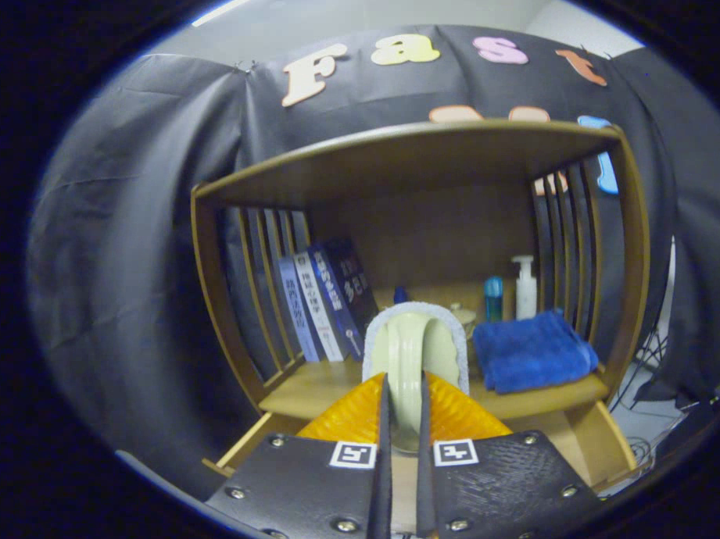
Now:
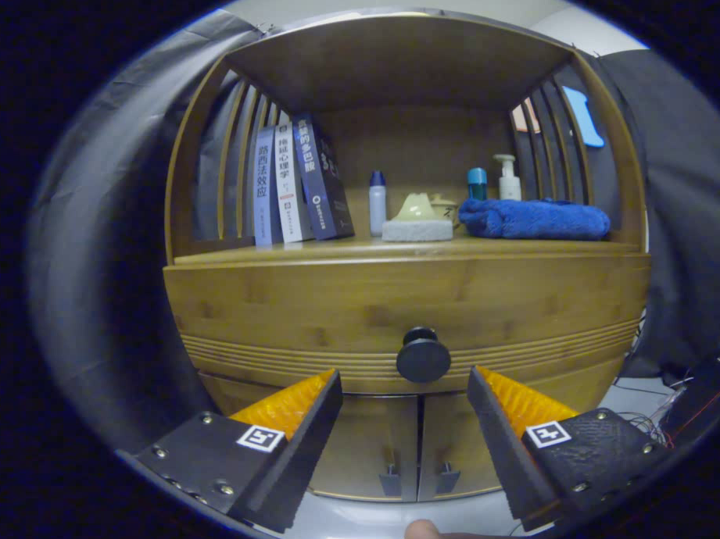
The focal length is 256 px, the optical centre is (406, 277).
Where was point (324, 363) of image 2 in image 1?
hidden
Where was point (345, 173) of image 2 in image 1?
[371, 276]
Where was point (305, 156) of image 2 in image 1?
[330, 295]
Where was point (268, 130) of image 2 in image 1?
[288, 262]
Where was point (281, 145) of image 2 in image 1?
[305, 280]
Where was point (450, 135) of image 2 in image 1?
[469, 224]
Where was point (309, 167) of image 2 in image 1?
[336, 306]
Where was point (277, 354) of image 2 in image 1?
hidden
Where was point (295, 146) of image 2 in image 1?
[319, 282]
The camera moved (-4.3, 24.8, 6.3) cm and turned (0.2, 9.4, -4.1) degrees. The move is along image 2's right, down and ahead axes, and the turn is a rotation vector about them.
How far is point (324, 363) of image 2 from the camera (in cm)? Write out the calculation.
In image 1: hidden, so can't triangulate
Depth ≈ 20.8 cm
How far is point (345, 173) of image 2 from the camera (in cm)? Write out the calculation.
In image 1: (371, 276)
Lens distortion: too large to triangulate
Depth ≈ 50.8 cm
